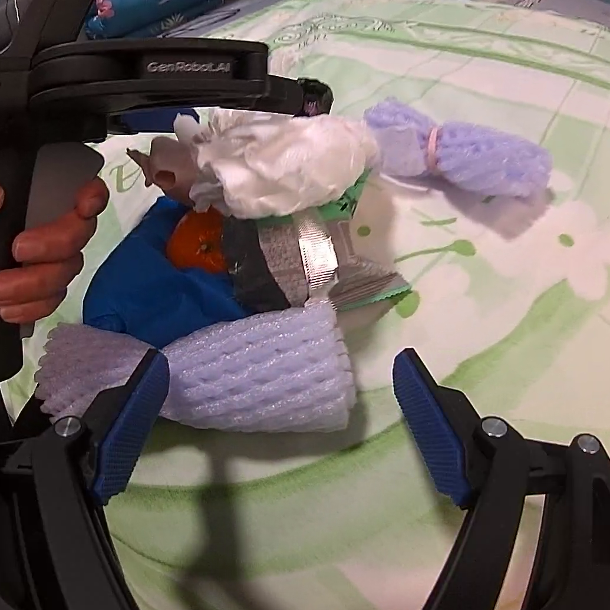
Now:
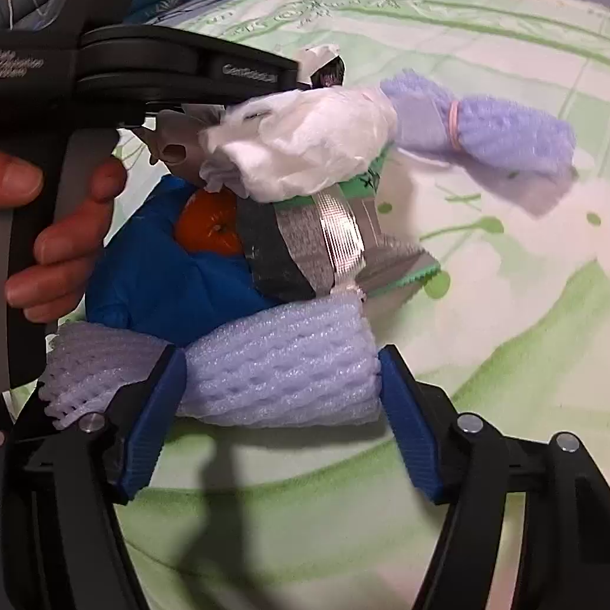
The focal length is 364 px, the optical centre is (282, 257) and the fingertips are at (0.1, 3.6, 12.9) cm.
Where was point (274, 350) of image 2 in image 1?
[252, 364]
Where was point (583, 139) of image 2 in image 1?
[563, 162]
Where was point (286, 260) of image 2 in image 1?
[265, 273]
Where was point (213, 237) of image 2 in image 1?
[200, 255]
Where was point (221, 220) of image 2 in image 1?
[208, 240]
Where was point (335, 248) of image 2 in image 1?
[311, 264]
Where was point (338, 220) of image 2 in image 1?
[314, 239]
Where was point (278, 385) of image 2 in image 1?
[254, 397]
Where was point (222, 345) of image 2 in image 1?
[198, 354]
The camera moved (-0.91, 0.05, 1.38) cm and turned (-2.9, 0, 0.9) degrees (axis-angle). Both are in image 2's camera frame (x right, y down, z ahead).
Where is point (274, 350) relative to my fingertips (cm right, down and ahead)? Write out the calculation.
Same point in image 1: (252, 364)
Lens distortion: too large to triangulate
Estimated depth: about 11.0 cm
Right of the camera = (x - centre x) * depth / focal length = (274 - 282) * 11.0 / 364 = -0.2 cm
Down from the camera = (y - centre y) * depth / focal length = (350 - 257) * 11.0 / 364 = 2.8 cm
Offset = (right, down, depth) - fingertips = (-0.2, 2.8, 11.0) - (0.1, 3.6, 12.9) = (-0.3, -0.8, -1.9) cm
Is that point where the fingertips would close? maybe
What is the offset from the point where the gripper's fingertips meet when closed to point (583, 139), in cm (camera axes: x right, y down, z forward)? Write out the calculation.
Same point in image 1: (563, 162)
Lens distortion: too large to triangulate
Estimated depth: about 16.5 cm
Right of the camera: about 19.6 cm
Down from the camera: about -7.6 cm
Offset = (right, down, depth) - fingertips = (19.6, -7.6, 16.5) - (0.1, 3.6, 12.9) = (19.5, -11.2, 3.6) cm
Is that point where the fingertips would close? no
